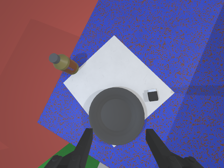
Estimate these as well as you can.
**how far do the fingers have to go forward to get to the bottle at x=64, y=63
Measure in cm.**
about 22.8 cm

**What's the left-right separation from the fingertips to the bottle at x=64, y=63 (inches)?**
left by 6.5 in

